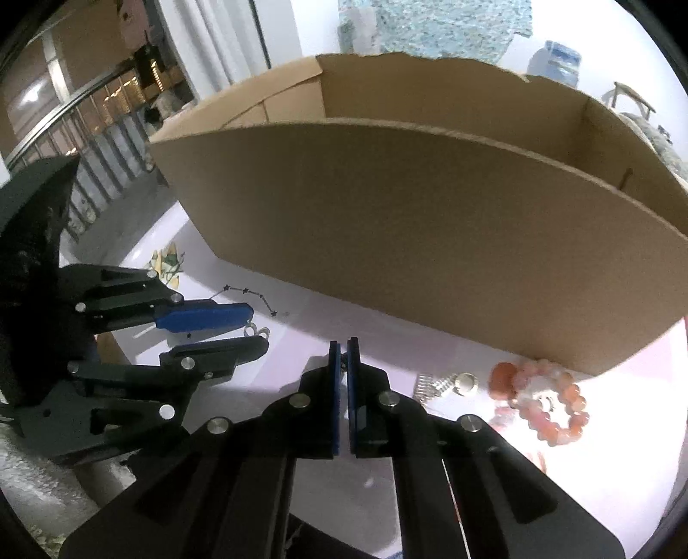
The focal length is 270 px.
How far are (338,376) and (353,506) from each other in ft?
0.244

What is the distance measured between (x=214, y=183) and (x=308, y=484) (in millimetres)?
156

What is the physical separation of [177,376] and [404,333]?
0.389 feet

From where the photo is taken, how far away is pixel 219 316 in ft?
0.472

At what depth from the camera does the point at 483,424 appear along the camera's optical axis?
6.3cm

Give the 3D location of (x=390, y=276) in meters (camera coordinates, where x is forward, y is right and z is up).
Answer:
(0.115, 0.022, 0.003)

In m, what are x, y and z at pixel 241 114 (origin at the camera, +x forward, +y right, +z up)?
(0.166, -0.079, 0.133)

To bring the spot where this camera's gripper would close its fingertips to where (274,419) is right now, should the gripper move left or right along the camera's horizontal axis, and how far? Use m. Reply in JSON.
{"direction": "left", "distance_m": 0.021}

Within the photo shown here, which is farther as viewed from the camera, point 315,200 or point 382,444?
point 315,200

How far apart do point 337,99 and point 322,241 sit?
23.2 cm

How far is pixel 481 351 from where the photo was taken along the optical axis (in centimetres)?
12.8

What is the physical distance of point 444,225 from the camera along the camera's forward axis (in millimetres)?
76

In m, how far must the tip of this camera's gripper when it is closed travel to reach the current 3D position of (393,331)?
0.034

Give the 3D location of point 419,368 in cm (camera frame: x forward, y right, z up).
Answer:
(13.0, 4.2, -4.5)

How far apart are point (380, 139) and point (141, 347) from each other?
0.215 meters

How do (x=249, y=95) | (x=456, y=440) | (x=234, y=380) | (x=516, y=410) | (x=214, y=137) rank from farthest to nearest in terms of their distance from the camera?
1. (x=249, y=95)
2. (x=234, y=380)
3. (x=516, y=410)
4. (x=214, y=137)
5. (x=456, y=440)

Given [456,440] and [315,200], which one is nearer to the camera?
[456,440]

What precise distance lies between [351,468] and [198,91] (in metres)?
1.531

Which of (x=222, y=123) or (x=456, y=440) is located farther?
(x=222, y=123)

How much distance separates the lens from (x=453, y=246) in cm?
8.1

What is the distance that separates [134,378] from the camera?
8.3 cm

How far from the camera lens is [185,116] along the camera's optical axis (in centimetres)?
12.6

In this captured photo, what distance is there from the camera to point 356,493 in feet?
0.323

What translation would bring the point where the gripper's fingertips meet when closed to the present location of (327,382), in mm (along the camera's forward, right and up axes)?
(-40, -6, 1)

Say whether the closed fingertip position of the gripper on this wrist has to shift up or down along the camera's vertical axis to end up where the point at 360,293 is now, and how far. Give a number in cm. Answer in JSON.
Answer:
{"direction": "up", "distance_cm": 3.1}

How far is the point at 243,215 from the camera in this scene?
0.125m

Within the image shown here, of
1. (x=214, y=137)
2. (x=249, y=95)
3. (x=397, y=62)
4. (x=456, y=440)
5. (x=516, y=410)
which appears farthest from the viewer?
(x=397, y=62)
